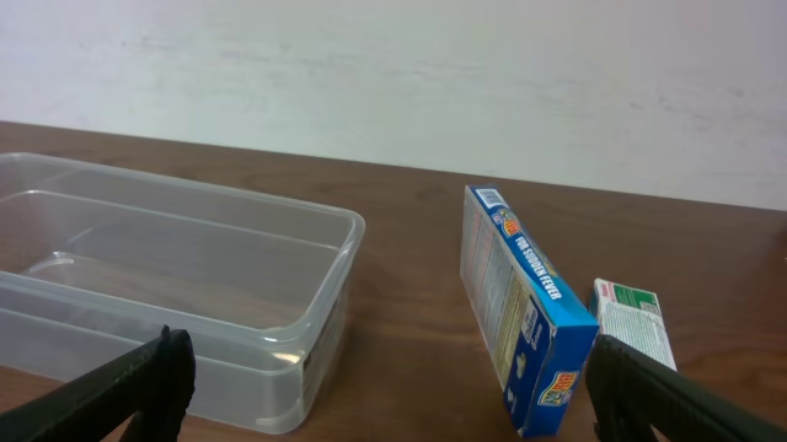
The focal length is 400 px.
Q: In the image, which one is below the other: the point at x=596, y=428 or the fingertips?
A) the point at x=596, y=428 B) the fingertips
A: A
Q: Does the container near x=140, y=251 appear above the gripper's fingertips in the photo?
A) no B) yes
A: B
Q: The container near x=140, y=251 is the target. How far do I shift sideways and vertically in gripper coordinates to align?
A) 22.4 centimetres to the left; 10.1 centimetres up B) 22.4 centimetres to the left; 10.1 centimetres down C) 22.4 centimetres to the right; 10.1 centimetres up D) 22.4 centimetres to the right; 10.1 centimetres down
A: B
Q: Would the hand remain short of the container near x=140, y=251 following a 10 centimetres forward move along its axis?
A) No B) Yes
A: B
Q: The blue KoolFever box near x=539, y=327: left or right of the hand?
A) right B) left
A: A
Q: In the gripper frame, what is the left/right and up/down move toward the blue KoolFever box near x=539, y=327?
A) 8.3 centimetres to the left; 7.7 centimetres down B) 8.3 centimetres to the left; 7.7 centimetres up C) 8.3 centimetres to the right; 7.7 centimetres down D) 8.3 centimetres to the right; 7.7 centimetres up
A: C
